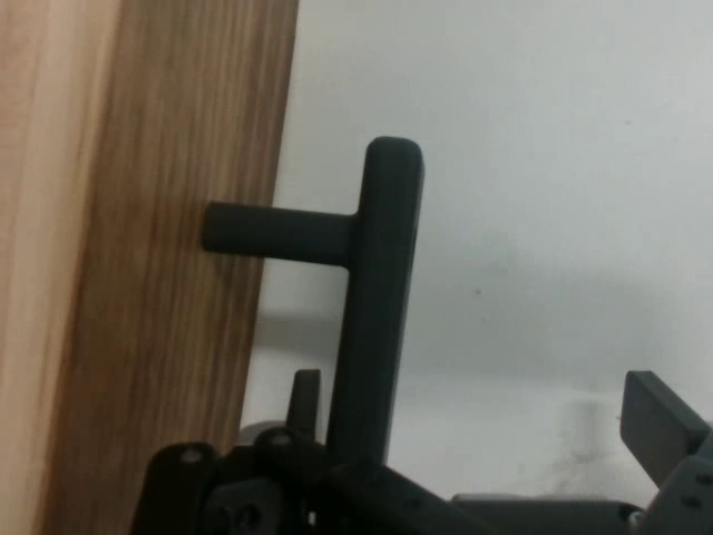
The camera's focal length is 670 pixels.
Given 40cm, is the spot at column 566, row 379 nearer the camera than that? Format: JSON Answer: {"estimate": true}
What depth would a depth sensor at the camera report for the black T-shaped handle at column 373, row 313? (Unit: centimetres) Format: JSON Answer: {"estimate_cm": 15.2}
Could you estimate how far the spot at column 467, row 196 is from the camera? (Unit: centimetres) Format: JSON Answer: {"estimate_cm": 23.6}
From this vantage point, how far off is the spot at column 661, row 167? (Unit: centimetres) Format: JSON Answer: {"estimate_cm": 22.7}
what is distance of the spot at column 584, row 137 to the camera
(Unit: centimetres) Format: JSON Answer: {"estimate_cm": 23.1}
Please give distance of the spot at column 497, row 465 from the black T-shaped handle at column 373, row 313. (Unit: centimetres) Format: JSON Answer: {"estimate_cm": 10.3}
